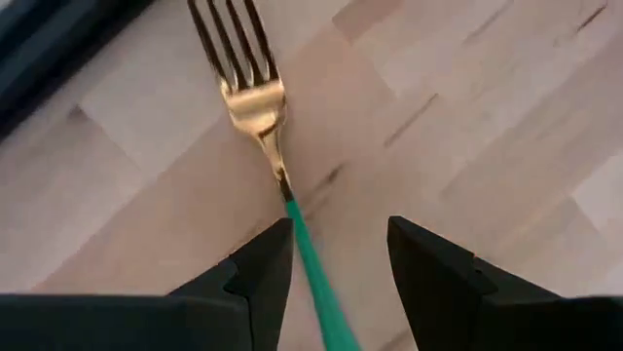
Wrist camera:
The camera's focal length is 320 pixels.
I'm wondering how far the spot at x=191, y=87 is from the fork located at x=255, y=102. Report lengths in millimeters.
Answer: 27 mm
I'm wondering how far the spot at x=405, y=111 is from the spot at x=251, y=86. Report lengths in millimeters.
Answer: 67 mm
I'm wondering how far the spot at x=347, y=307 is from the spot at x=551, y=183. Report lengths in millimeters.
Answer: 111 mm
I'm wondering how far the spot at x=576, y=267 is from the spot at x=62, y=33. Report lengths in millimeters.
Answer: 239 mm
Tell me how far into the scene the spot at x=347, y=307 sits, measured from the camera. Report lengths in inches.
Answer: 6 in
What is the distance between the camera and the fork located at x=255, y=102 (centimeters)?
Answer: 13 cm
